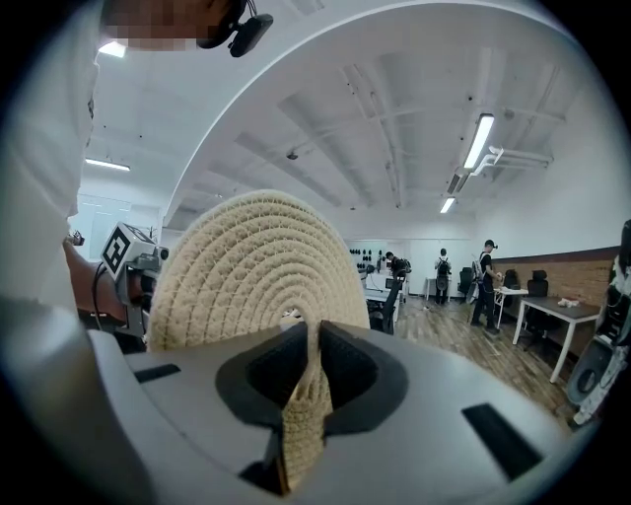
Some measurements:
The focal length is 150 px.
Compute the depth of the point at (363,141) in camera coordinates. Use m. Number only.
2.52
Depth of the point at (278,167) minus depth of the point at (352,114)? Use m. Number only.
1.73
I need to know if the point at (236,173) is closer than 2 metres to the camera.
Nope.
